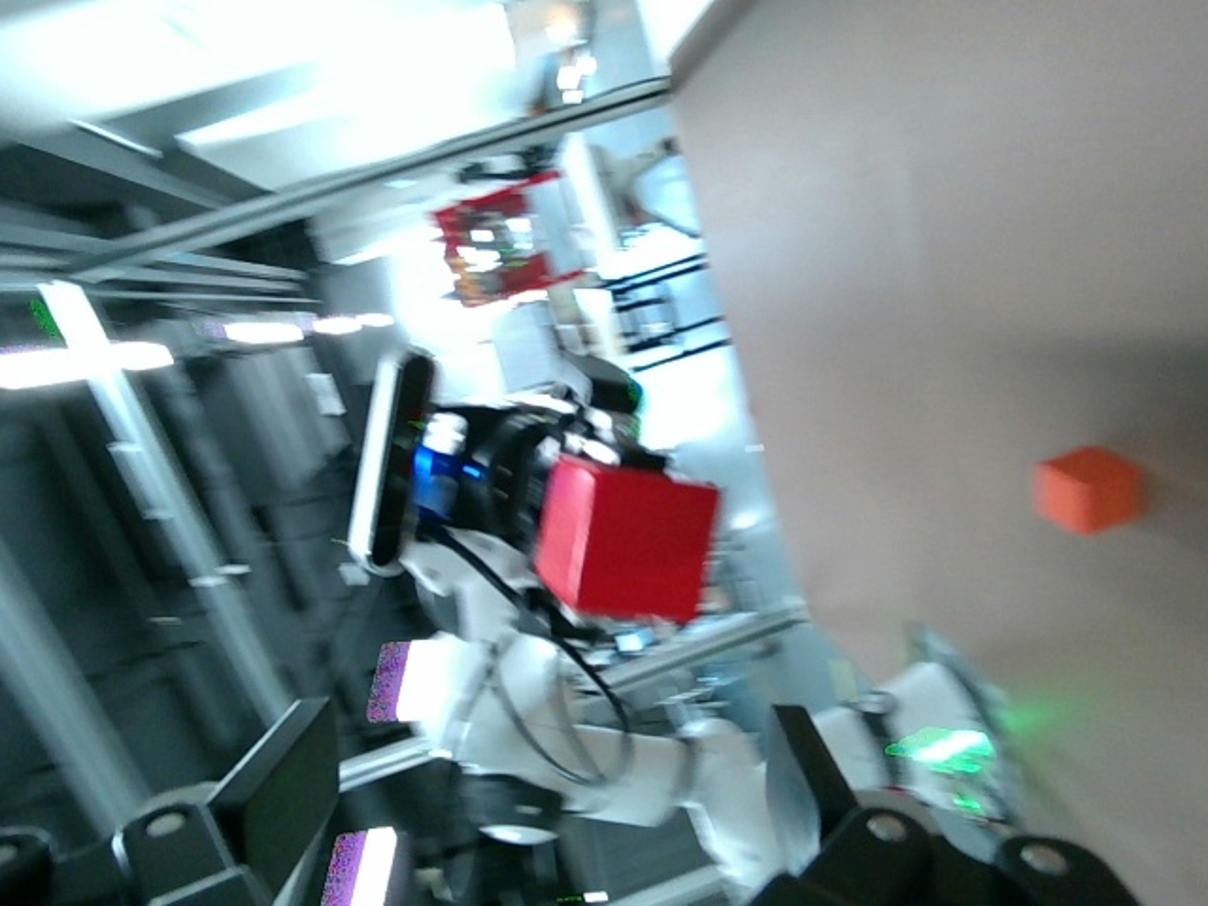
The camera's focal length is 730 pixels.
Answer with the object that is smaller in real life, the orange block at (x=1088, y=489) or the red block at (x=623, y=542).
red block
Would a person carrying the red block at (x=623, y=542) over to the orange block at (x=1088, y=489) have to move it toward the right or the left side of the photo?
right
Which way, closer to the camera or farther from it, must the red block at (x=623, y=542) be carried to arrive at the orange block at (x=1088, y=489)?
farther
